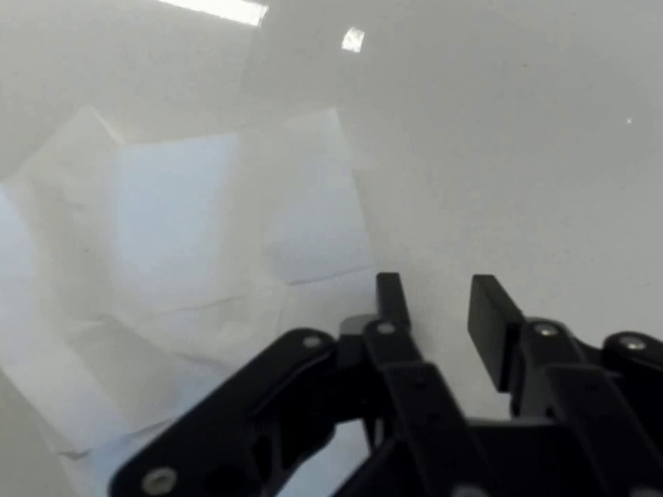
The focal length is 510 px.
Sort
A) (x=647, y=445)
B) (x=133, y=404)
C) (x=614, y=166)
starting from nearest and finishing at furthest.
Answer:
(x=647, y=445) → (x=133, y=404) → (x=614, y=166)

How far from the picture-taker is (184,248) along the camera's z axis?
18.4cm

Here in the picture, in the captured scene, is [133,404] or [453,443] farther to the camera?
[133,404]

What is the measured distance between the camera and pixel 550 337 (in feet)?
0.402

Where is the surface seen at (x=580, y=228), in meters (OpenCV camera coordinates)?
(0.097, -0.008, 0.195)

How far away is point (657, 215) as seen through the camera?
0.649 ft

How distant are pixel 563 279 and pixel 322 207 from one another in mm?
96

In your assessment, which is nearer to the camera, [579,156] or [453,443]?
[453,443]

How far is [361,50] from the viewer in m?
0.197

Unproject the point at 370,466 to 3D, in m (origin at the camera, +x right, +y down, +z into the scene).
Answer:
(0.007, 0.037, 0.086)

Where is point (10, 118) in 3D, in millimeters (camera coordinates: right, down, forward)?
(-115, -47, 184)

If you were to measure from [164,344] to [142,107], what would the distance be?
0.285ft

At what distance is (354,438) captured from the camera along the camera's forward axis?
0.179 metres

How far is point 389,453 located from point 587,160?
16.0cm

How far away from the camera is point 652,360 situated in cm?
11.1

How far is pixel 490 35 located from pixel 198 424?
0.597 feet

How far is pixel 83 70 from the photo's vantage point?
18.8cm

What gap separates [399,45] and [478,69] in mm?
33

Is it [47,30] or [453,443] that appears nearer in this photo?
[453,443]

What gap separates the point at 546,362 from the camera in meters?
0.110

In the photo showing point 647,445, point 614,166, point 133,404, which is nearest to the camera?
point 647,445

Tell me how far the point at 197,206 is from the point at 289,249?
37 millimetres

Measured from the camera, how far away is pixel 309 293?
18.6cm
